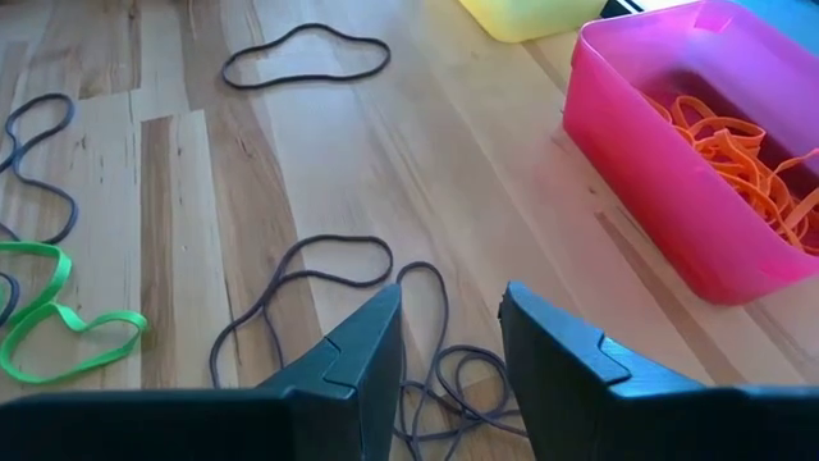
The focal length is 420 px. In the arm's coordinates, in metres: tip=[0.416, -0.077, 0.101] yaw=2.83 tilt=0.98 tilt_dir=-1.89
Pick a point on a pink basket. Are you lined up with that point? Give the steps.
Pink basket: pixel (700, 50)
Where the gripper would land if it went straight down: (437, 401)
Gap right in the picture ≈ 0.195 m
Gap up in the picture ≈ 0.235 m
Picture right, in the arm's axes = (cos(yaw), sin(yaw)) = (cos(2.83), sin(2.83)) = (-0.952, 0.307)
Picture up, in the arm's axes = (-sin(yaw), cos(yaw)) = (-0.307, -0.952)
Move = gap right · picture right + gap up · picture up = 0.195 · (-0.952, 0.307) + 0.235 · (-0.307, -0.952) = (-0.258, -0.164) m
Goal = tip + move = (0.416, -0.077) + (-0.258, -0.164) = (0.158, -0.241) m
Length of the move = √((-0.258)² + (-0.164)²) = 0.306 m
Lined up (within 0.02 m)? 0.306 ≥ 0.02, so no
